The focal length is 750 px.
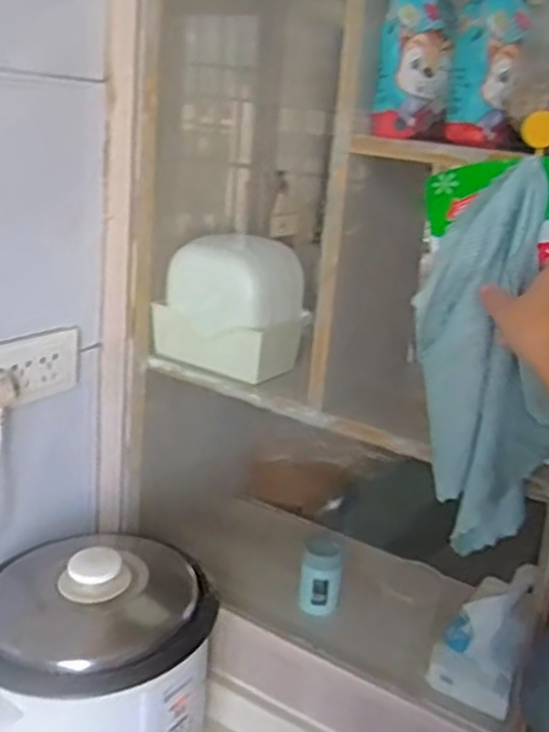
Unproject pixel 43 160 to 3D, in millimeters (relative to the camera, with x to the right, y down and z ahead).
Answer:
(-239, -215, 785)

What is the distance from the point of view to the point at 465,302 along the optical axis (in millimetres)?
595

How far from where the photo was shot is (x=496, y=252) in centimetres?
58.0

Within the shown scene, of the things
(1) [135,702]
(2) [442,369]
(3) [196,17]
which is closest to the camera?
(2) [442,369]

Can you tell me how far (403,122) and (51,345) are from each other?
1.494 feet

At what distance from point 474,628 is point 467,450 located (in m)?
0.257

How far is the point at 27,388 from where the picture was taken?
0.826 meters

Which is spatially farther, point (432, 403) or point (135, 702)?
point (135, 702)

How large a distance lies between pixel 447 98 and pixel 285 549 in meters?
0.621

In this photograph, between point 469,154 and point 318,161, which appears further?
point 318,161

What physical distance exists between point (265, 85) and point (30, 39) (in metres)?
0.515

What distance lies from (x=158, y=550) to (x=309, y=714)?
24.7 centimetres

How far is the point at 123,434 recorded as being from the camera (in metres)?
0.939

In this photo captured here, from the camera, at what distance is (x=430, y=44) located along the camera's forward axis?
63.2 centimetres

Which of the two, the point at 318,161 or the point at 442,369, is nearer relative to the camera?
the point at 442,369

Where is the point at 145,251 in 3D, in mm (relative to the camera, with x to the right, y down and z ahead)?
(-146, -133, 857)

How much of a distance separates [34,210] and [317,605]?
0.546 metres

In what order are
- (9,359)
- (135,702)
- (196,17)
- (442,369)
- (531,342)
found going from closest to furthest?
1. (531,342)
2. (442,369)
3. (135,702)
4. (9,359)
5. (196,17)

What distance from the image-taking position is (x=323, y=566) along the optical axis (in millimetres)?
877

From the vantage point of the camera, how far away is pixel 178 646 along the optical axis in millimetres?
742

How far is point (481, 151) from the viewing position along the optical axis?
624 mm

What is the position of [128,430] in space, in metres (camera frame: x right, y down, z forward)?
(-0.175, 0.076, 0.938)

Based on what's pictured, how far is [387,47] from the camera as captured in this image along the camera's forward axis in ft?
2.126
